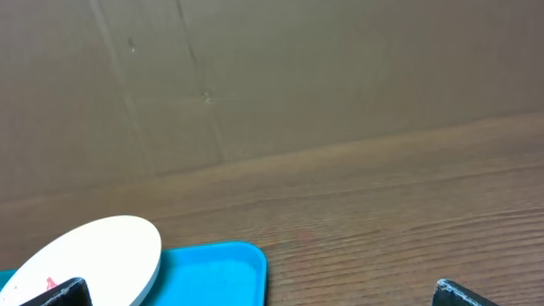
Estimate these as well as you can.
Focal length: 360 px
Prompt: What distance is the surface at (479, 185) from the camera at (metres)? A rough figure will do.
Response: From the viewpoint of this photo, the surface at (479, 185) is 0.43 m away.

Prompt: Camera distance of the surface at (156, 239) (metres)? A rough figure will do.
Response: The depth of the surface at (156, 239) is 0.39 m.

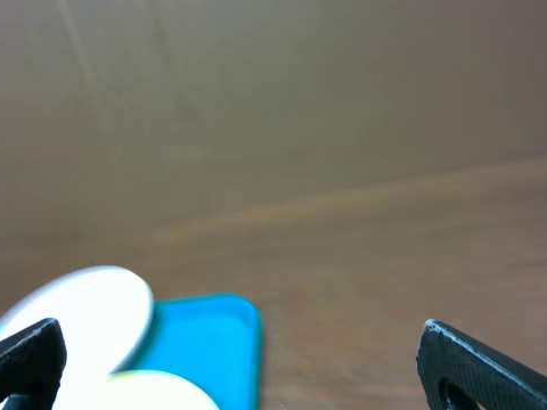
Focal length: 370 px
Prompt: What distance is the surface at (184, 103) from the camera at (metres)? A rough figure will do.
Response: From the viewpoint of this photo, the surface at (184, 103) is 0.58 m away.

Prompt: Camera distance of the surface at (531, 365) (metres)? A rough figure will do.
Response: The depth of the surface at (531, 365) is 0.28 m.

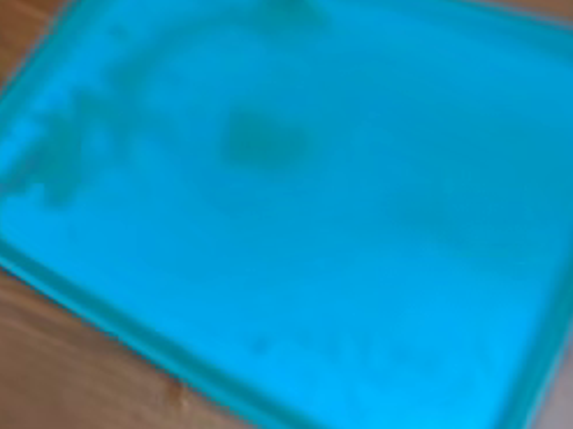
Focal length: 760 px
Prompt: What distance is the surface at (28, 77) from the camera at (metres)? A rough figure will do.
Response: From the viewpoint of this photo, the surface at (28, 77) is 0.55 m away.

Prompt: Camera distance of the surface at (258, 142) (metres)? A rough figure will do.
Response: The depth of the surface at (258, 142) is 0.50 m.

